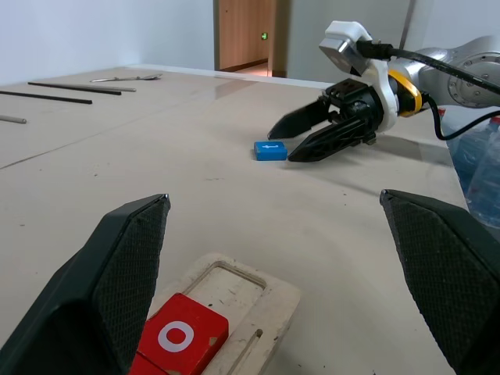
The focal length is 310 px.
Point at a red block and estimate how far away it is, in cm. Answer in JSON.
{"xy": [186, 333], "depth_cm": 12.8}
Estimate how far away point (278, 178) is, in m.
0.282
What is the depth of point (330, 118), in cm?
35.3
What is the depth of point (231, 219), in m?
0.226
